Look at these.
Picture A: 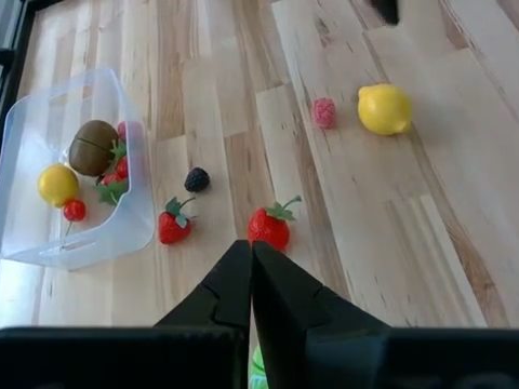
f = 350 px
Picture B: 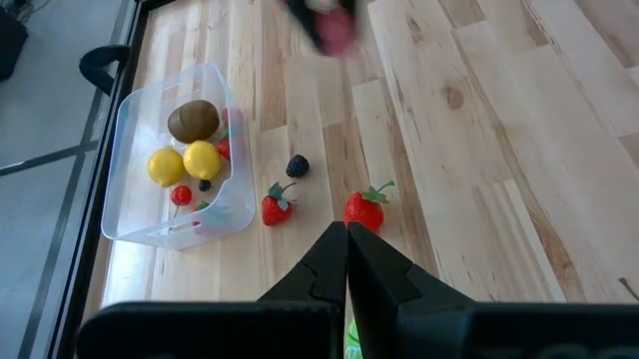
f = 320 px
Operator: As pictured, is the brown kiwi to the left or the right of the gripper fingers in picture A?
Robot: Left
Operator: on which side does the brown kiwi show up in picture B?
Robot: Left
